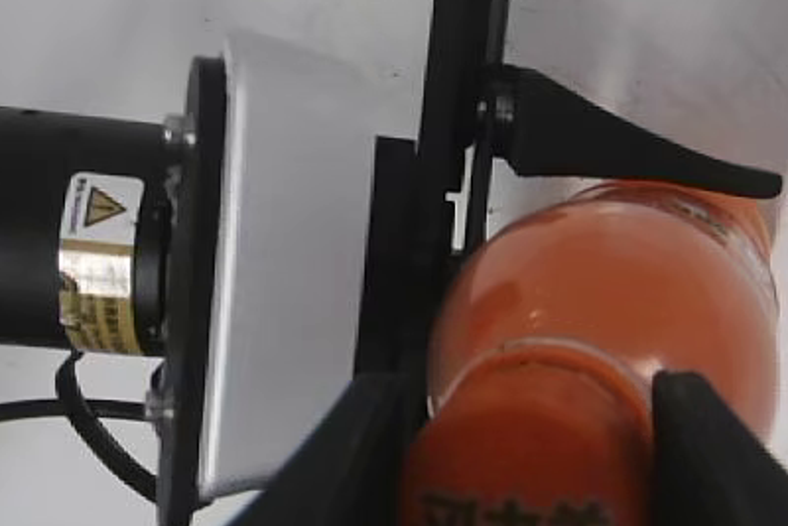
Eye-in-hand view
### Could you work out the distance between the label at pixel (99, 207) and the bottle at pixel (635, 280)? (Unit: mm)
122 millimeters

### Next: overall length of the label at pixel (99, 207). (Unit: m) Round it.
0.04 meters

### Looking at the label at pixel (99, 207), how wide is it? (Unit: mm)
15 millimeters

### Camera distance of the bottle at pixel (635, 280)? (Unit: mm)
151 millimeters

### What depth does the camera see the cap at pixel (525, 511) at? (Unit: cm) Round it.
10 centimeters

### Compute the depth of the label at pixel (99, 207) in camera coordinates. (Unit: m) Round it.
0.21 meters

